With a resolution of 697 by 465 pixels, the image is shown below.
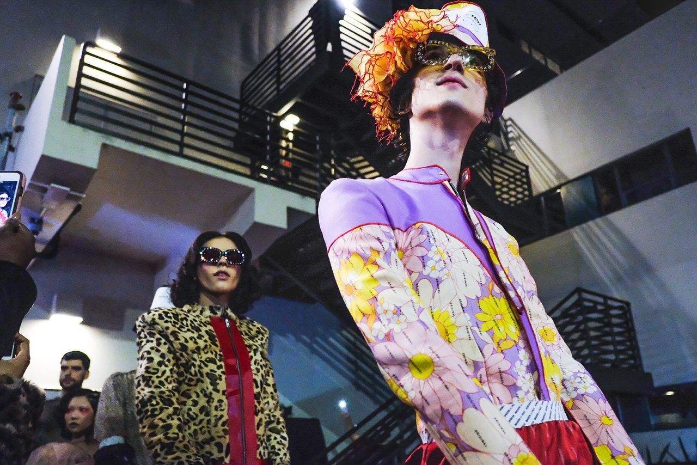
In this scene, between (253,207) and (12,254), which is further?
(253,207)

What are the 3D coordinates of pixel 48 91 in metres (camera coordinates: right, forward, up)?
(-3.06, 5.79, 1.44)

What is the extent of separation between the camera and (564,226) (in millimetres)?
9555

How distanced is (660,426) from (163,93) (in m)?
7.65

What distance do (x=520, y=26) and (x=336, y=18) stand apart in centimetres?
636

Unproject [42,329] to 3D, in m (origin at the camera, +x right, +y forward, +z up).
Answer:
(-3.61, 6.68, -1.14)

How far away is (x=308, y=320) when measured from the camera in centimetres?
870

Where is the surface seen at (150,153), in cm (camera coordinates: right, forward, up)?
(-204, 584, 81)

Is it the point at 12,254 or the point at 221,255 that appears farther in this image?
the point at 221,255

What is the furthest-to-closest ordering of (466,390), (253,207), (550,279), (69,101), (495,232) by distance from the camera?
(550,279), (69,101), (253,207), (495,232), (466,390)

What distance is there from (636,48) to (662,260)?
11.5ft

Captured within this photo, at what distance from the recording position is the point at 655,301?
7.96m

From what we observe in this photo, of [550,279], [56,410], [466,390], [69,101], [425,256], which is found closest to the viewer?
[466,390]

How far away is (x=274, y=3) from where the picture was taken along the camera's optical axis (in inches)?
427

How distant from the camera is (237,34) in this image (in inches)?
393

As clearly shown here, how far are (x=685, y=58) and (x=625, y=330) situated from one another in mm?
4056

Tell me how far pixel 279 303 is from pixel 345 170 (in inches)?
92.6

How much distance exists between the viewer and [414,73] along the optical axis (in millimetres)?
1245

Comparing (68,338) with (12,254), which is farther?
(68,338)

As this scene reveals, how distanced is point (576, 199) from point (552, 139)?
4.21 feet

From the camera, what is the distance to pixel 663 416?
766 centimetres

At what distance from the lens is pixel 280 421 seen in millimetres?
2418

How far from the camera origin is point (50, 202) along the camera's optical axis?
5.73 metres
